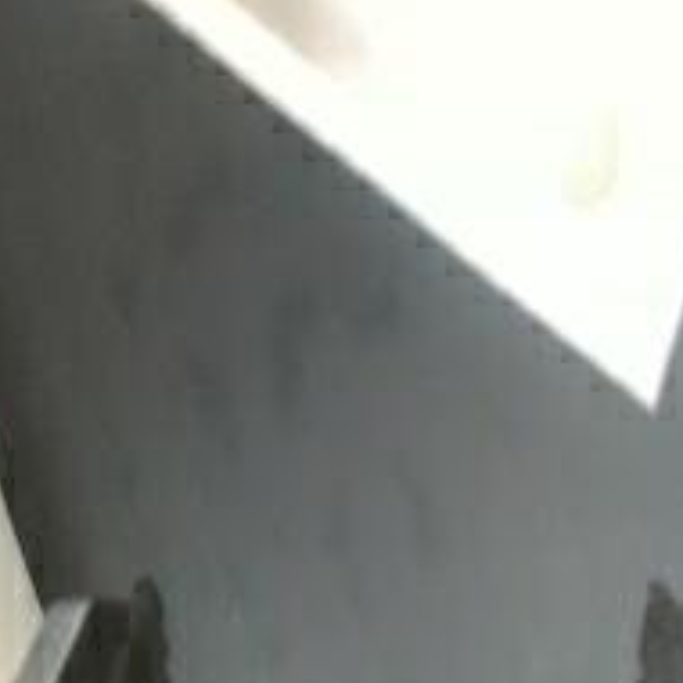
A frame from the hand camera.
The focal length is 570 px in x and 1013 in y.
### Can you estimate how far the spot at pixel (x=343, y=106) is from the spot at pixel (x=235, y=663)? In mm, please.
112 mm

### Are the camera and the spot at pixel (x=332, y=19) less than 120 mm apart? Yes or no?
no

### For this photo, is the spot at pixel (x=141, y=494) or the spot at pixel (x=677, y=80) closer to the camera?
the spot at pixel (x=677, y=80)

### Where along the depth axis is the spot at pixel (x=343, y=106), counting from the camera? In mm, please.
174 mm

### What is the depth value of the spot at pixel (x=235, y=433)? In mm, please.
191 mm

